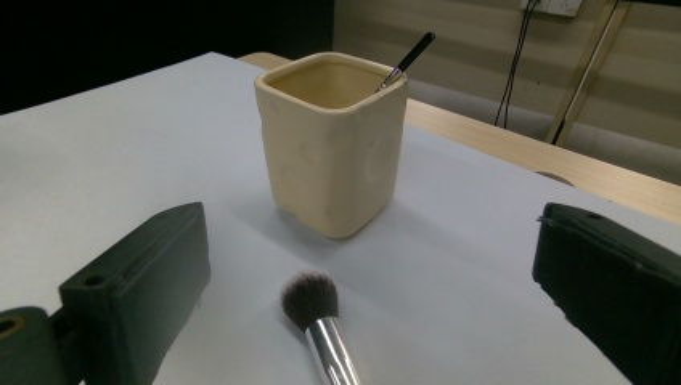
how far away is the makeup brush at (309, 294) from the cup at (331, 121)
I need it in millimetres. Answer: I get 99 mm.
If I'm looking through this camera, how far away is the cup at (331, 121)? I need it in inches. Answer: Estimated at 7.7 in.
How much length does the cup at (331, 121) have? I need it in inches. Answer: I'd say 5.4 in.
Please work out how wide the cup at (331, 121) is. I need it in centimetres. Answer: Best guess: 9.7 cm.
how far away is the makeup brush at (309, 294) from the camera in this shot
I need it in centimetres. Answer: Its depth is about 20.1 cm.
